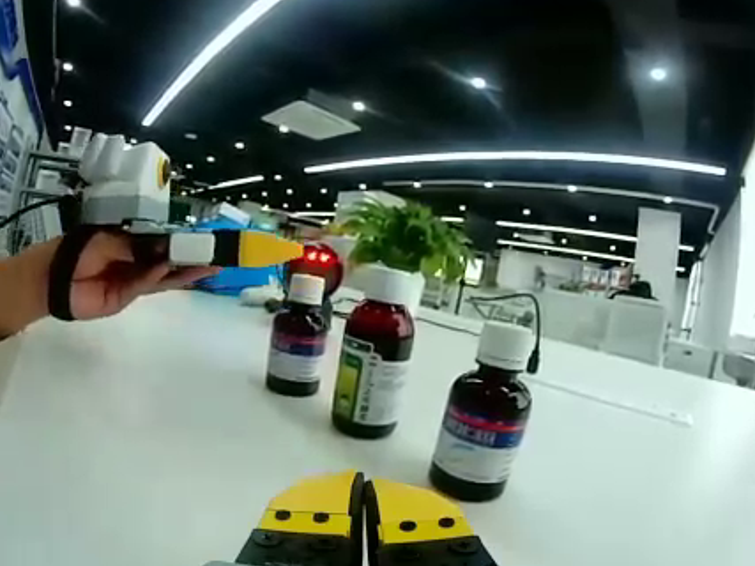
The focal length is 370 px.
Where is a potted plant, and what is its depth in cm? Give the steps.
Position in the image: (405, 239)
Endpoints: (359, 208), (449, 281)
Apparent span = √((449 - 359)² + (281 - 208)²) = 116 px
True span ≈ 32.1 cm
Distance from the camera = focal length × true span / apparent span = 370 × 32.1 / 116 = 102.4 cm
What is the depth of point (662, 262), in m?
4.046
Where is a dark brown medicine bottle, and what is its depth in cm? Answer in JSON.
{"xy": [488, 404], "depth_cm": 18.0}
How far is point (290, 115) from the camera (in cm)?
405.7
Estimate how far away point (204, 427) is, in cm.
21.8
